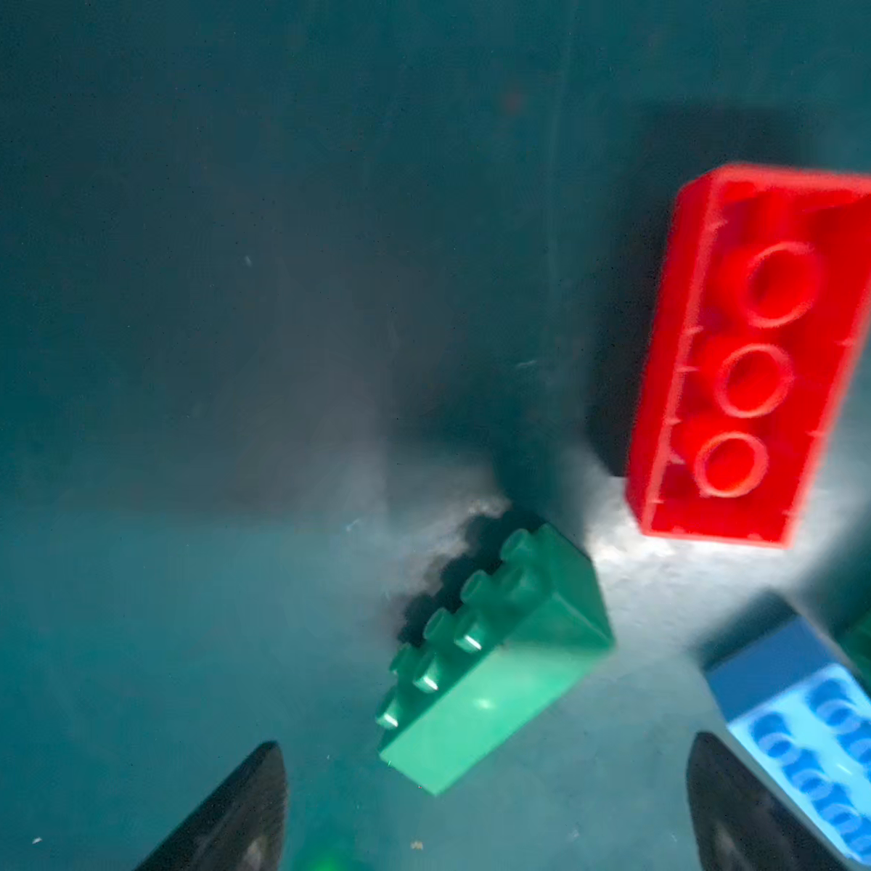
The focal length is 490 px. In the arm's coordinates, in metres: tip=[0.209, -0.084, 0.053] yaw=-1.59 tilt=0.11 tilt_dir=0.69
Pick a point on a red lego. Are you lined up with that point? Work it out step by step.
Red lego: at (784, 240)
Where the gripper would land: (482, 679)
Offset right in the picture ≈ 0.053 m
Offset up in the picture ≈ 0.085 m
Picture right, in the arm's axes = (cos(yaw), sin(yaw)) = (cos(-1.59), sin(-1.59)) = (-0.019, -1.000)
Picture up, in the arm's axes = (-sin(yaw), cos(yaw)) = (1.000, -0.019)
Move = offset right × picture right + offset up × picture up = 0.053 × (-0.019, -1.000) + 0.085 × (1.000, -0.019) = (0.084, -0.055) m
New position = tip + move = (0.209, -0.084) + (0.084, -0.055) = (0.293, -0.139) m
Distance to move = √(0.084² + (-0.055)²) = 0.100 m
Lined up (within 0.02 m)? 0.100 ≥ 0.02, so no
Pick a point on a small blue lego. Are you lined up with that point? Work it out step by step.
Small blue lego: at (803, 718)
Where the gripper would land: (482, 679)
Offset right in the picture ≈ 0.085 m
Offset up in the picture ≈ -0.022 m
Picture right, in the arm's axes = (cos(yaw), sin(yaw)) = (cos(-1.59), sin(-1.59)) = (-0.019, -1.000)
Picture up, in the arm's axes = (-sin(yaw), cos(yaw)) = (1.000, -0.019)
Move = offset right × picture right + offset up × picture up = 0.085 × (-0.019, -1.000) + (-0.022) × (1.000, -0.019) = (-0.024, -0.085) m
New position = tip + move = (0.209, -0.084) + (-0.024, -0.085) = (0.185, -0.169) m
Distance to move = √((-0.024)² + (-0.085)²) = 0.088 m
Lined up (within 0.02 m)? 0.088 ≥ 0.02, so no
